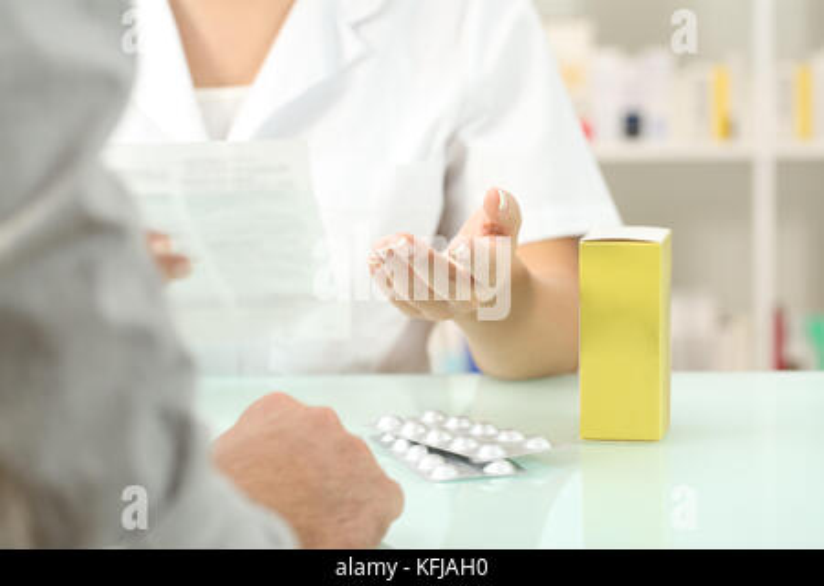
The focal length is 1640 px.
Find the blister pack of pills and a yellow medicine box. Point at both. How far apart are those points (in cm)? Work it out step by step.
Blister pack of pills: at (464, 436), depth ≈ 98.3 cm
Yellow medicine box: at (625, 334), depth ≈ 100.8 cm
Difference across the image ≈ 11.7 cm
Depth difference = 100.8 - 98.3 = 2.5 cm
Distance = √(difference across the image² + depth difference²) = √(11.7² + 2.5²) = 12.0 cm
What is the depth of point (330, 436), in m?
0.874
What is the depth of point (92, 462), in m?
0.660
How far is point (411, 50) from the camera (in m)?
1.392
